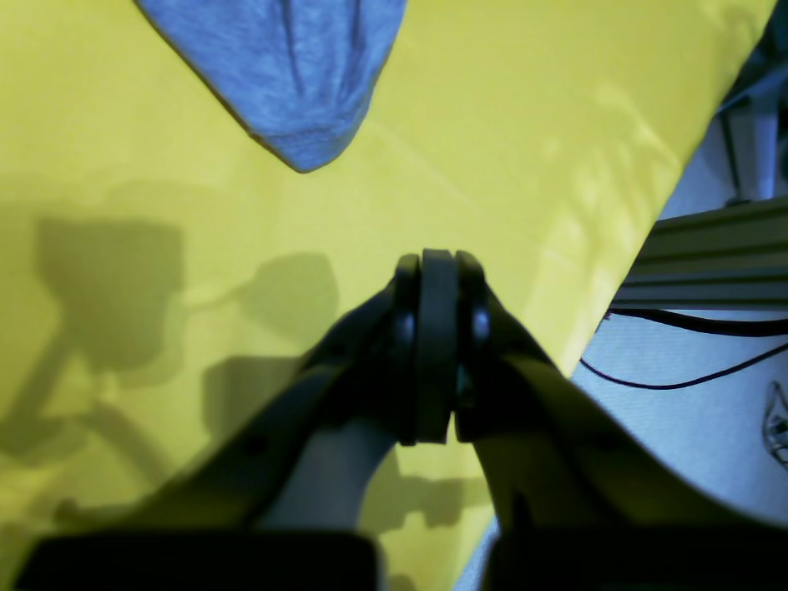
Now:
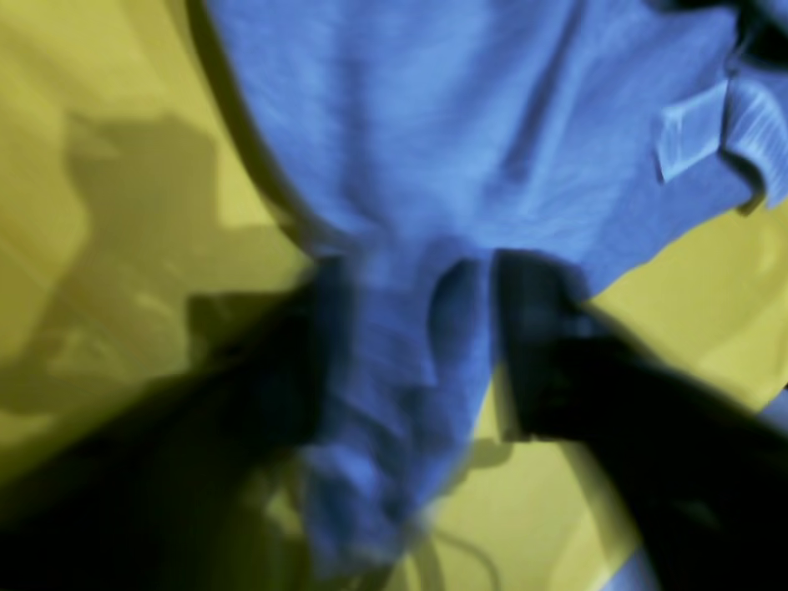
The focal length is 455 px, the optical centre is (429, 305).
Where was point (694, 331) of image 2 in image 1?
hidden
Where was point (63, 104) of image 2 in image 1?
out of view
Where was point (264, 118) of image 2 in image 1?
out of view
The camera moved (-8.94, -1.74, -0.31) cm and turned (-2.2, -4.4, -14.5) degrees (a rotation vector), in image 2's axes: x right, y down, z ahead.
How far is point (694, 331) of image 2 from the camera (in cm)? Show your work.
Same point in image 1: hidden, so can't triangulate
Estimated depth ≈ 23.1 cm
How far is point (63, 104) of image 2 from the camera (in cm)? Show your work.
Same point in image 1: out of view, so can't triangulate
Estimated depth ≈ 14.9 cm
